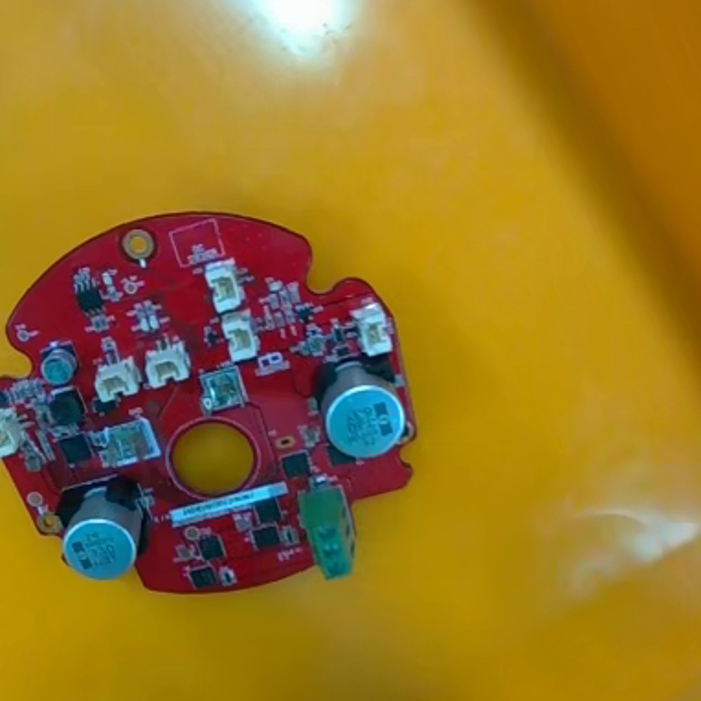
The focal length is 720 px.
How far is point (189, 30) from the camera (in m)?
0.144
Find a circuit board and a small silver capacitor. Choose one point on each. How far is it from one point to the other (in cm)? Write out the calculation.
Circuit board: pixel (120, 347), depth ≈ 15.1 cm
Small silver capacitor: pixel (358, 413), depth ≈ 14.2 cm
Difference in the image plane ≈ 5.1 cm
Depth difference = 15.1 − 14.2 = 0.9 cm
Distance = √(difference in the image plane² + depth difference²) = √(5.1² + 0.9²) = 5.2 cm
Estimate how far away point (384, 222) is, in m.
0.155
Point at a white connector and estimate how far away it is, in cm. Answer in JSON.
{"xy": [224, 287], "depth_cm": 14.5}
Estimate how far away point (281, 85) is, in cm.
14.7
